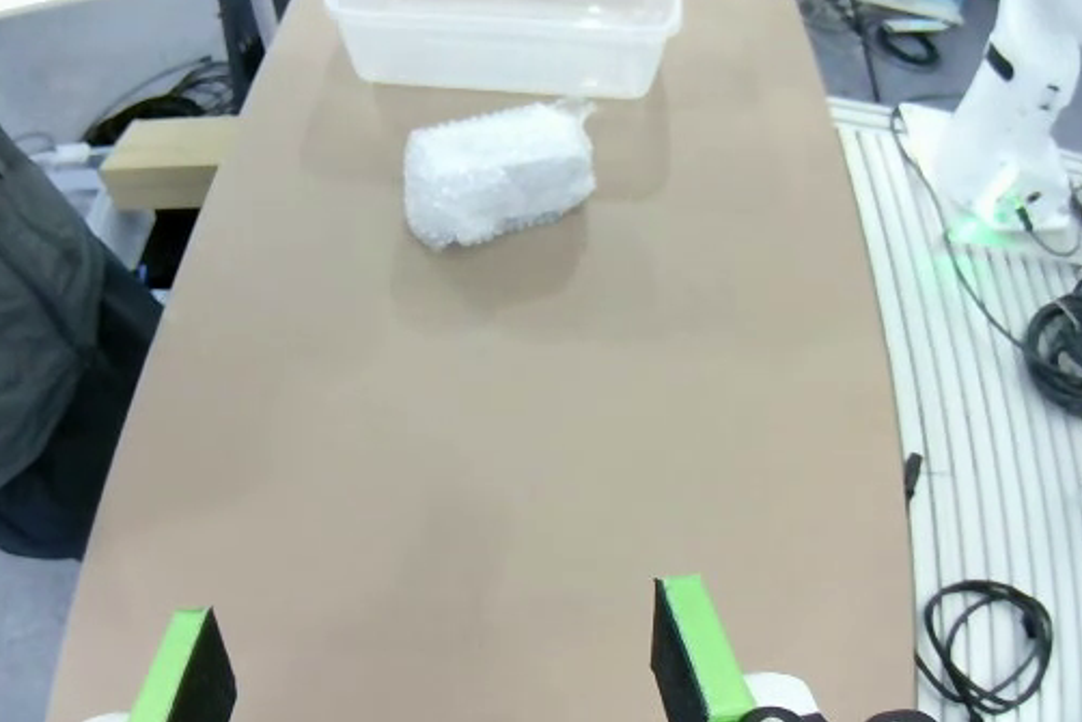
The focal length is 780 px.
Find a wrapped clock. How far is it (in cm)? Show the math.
Pixel: (494, 182)
Edge pixels: (403, 196), (592, 154)
Apparent size = √((592 - 403)² + (196 - 154)²) = 194 px
Actual size ≈ 15.4 cm
Distance = focal length · actual size / apparent size = 780 · 15.4 / 194 = 61.9 cm
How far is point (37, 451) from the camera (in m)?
0.698
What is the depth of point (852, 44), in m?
2.153
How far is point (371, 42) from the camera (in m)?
0.674
